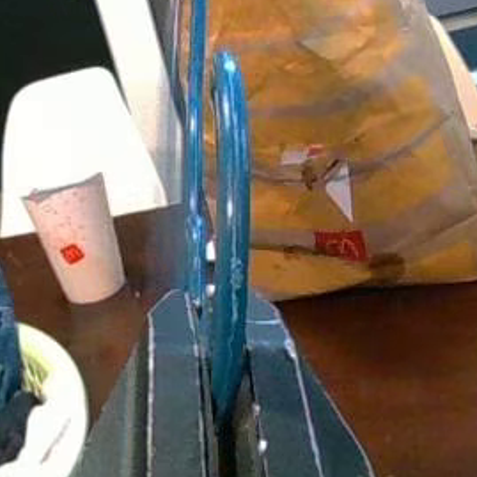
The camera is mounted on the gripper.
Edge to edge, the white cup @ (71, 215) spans 6.6 cm.
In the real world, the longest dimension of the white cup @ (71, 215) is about 11.1 cm.
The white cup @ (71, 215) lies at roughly 65.9 cm from the camera.
